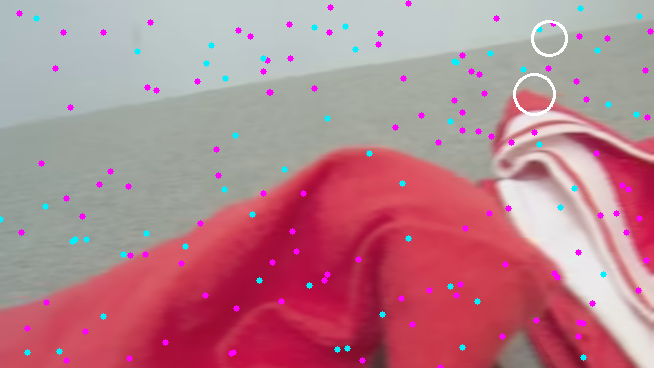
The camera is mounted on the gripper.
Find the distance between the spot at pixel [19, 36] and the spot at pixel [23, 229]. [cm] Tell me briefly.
35.6 cm or so.
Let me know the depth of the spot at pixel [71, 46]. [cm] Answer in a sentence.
Its depth is about 60.9 cm.
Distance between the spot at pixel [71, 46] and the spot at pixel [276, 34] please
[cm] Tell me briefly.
Roughly 17.0 cm.
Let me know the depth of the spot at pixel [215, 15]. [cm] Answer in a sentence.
It's 59.1 cm away.
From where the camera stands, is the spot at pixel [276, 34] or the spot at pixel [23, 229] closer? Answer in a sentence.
The closer one is the spot at pixel [23, 229].
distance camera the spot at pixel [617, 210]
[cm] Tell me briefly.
18.5 cm.
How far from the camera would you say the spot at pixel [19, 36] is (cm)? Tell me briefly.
60.6 cm from the camera.
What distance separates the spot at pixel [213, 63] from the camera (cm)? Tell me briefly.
60.9 cm from the camera.
